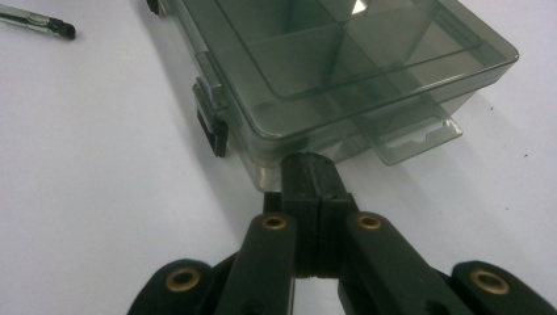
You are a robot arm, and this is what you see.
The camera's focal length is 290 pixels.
Measured from the camera, the point at (x=151, y=93) is 15.6 centimetres away.
The range from the camera to the point at (x=309, y=188) is 8.1 centimetres.
The dark cap seen at (x=63, y=29) has a depth from the camera of 16.4 centimetres.
The distance separating the dark cap seen at (x=63, y=29) and the point at (x=309, y=188) is roughly 17.8 centimetres.
